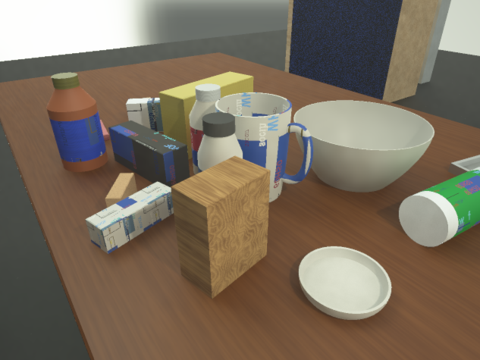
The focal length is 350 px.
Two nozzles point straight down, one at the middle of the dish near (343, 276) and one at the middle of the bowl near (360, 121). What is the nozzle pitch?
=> About 20.7 centimeters.
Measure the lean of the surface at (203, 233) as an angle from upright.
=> About 0 degrees.
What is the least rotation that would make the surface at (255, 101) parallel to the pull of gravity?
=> About 0 degrees.
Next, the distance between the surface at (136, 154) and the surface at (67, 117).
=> About 9.4 centimeters.
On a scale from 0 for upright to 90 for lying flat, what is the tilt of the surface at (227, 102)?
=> About 0 degrees.
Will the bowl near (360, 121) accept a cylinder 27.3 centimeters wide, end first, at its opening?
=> No.
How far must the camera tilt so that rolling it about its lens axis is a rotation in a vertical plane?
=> About 31 degrees.
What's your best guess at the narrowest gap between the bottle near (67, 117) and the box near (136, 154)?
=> About 1.1 centimeters.
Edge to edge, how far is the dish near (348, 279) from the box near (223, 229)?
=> About 3.5 centimeters.
